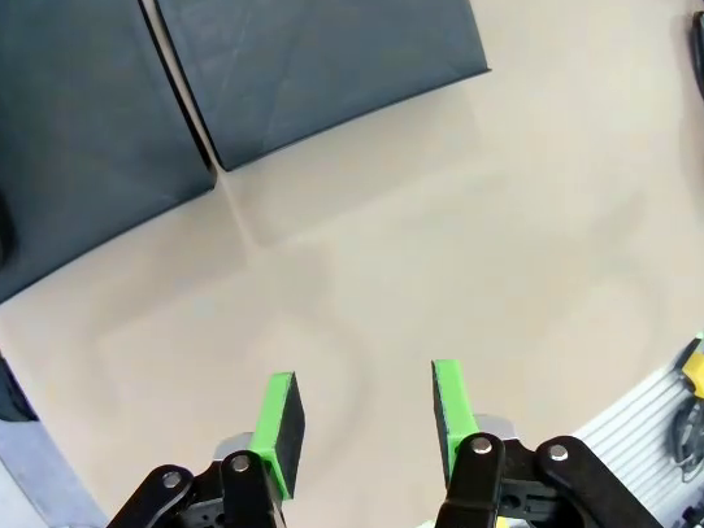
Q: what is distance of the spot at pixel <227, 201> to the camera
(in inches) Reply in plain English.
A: The spot at pixel <227, 201> has a depth from the camera of 14.3 in.
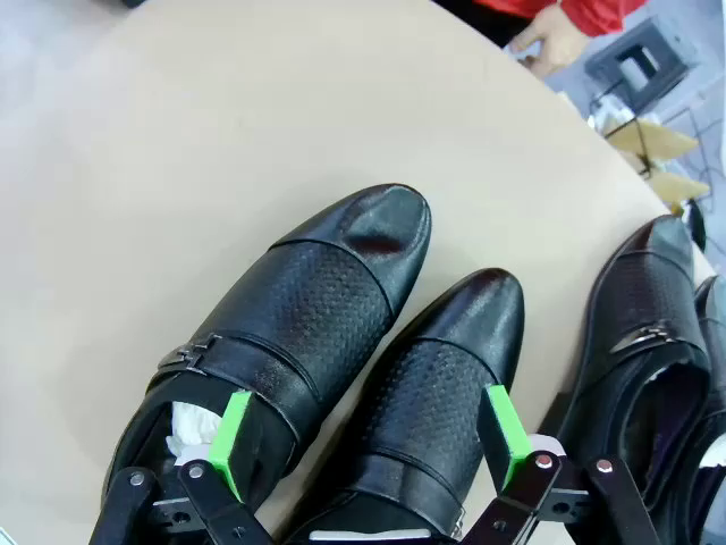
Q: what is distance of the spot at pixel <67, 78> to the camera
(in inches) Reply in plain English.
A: The spot at pixel <67, 78> has a depth from the camera of 9.9 in.
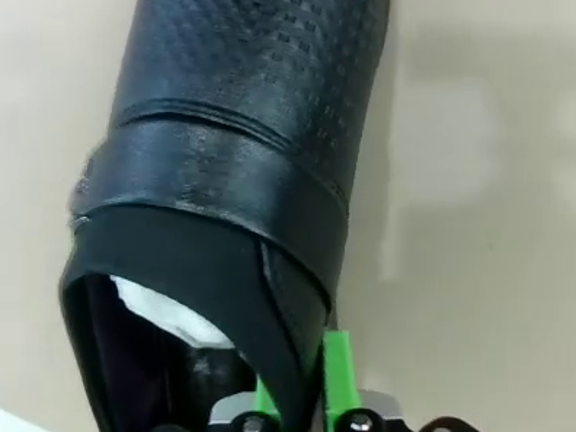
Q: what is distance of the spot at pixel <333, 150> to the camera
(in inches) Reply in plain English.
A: The spot at pixel <333, 150> has a depth from the camera of 4.9 in.
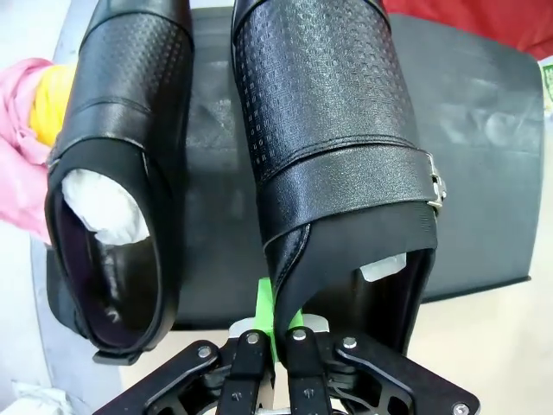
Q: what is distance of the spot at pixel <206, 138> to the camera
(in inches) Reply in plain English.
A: The spot at pixel <206, 138> has a depth from the camera of 8.7 in.
